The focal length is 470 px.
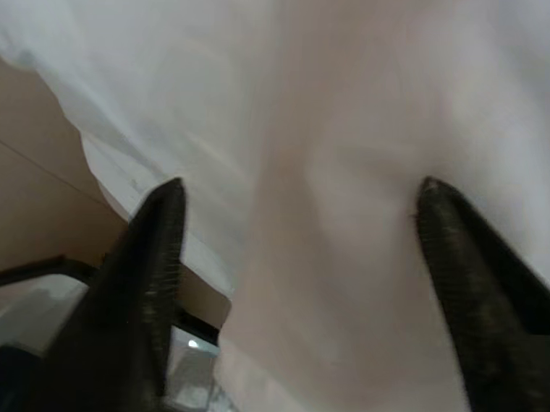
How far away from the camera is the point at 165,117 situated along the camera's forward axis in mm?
198

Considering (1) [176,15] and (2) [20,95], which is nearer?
(1) [176,15]

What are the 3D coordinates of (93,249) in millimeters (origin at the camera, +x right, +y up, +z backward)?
(-293, -70, -746)

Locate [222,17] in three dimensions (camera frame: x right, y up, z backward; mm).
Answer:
(-20, 70, -174)

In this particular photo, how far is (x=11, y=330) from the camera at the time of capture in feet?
1.56

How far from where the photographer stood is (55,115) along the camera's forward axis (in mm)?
704

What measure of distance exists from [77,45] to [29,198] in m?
0.62

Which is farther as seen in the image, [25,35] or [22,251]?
[22,251]

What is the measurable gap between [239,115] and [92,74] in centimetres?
6.2

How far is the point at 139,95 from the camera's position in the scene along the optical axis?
192 mm

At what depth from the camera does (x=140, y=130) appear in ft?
0.66

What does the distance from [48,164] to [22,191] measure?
6.0cm

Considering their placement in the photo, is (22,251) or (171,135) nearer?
(171,135)

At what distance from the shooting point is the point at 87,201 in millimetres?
734

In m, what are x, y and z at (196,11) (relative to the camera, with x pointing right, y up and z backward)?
(-0.030, 0.073, -0.176)

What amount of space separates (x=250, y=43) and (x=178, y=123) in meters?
0.05

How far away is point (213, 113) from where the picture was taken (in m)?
0.19

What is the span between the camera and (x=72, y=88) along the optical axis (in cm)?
19.6

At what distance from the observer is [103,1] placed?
0.572 feet

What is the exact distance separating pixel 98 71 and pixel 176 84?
0.03m
